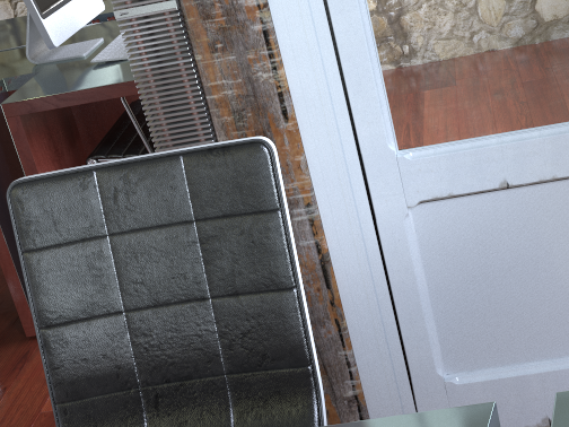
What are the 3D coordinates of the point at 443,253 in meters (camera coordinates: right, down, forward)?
(0.31, 0.08, 1.93)

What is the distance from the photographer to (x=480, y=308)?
197 centimetres

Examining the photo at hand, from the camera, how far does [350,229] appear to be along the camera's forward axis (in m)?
1.91

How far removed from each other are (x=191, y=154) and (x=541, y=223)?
0.71 meters

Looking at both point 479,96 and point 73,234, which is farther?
point 479,96

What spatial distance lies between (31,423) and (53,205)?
130 cm

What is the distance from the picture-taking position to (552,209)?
1.86 m

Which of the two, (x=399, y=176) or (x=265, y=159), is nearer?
(x=265, y=159)

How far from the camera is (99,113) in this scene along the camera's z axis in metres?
3.74

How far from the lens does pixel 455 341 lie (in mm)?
2008

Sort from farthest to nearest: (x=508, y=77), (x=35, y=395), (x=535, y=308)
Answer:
(x=35, y=395) → (x=535, y=308) → (x=508, y=77)

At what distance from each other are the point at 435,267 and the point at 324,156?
0.31 m

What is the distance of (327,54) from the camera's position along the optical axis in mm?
1769

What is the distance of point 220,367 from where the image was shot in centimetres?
162

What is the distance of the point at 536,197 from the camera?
1.85 meters

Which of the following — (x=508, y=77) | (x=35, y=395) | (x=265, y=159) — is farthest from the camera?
(x=35, y=395)

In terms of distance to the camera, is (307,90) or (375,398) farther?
(375,398)

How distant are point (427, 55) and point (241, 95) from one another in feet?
1.13

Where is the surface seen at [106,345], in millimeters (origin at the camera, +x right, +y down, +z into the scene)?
(-274, 202, 1640)

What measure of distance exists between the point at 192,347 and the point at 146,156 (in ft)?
1.00

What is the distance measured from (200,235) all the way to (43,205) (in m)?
0.25

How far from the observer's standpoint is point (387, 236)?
1908 millimetres

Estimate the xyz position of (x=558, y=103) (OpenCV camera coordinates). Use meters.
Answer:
(0.49, -0.20, 1.76)
